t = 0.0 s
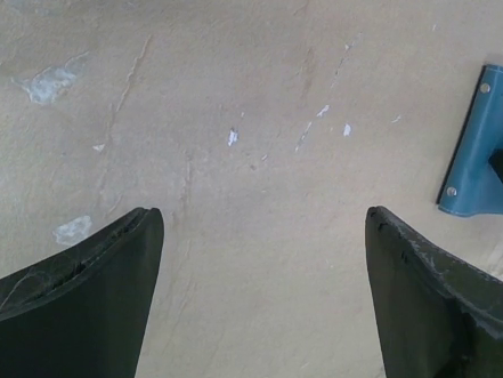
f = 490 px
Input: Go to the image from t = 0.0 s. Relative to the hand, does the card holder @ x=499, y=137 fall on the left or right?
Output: right
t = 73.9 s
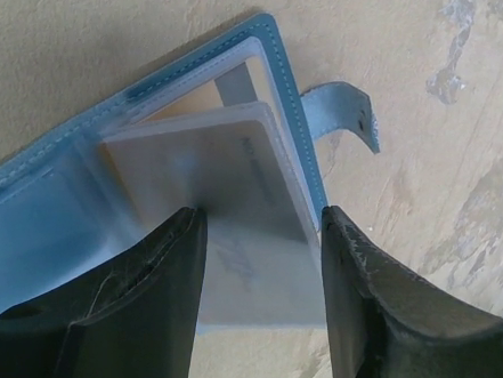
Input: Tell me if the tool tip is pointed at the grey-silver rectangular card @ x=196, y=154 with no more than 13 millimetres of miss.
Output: No
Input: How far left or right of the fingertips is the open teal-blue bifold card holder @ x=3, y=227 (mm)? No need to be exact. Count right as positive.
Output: -71
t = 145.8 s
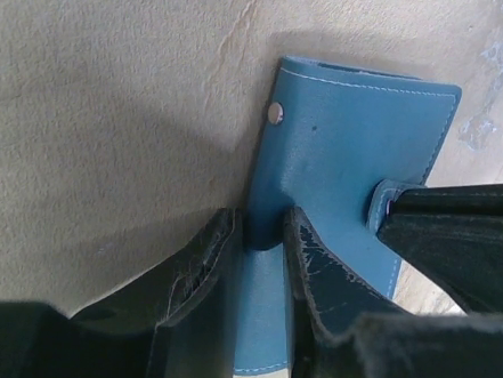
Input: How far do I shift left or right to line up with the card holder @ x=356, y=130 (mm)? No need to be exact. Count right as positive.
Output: +29
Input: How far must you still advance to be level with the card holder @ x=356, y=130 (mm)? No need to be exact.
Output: 21
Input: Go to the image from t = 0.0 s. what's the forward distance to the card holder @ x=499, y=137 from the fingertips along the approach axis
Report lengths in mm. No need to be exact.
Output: 140
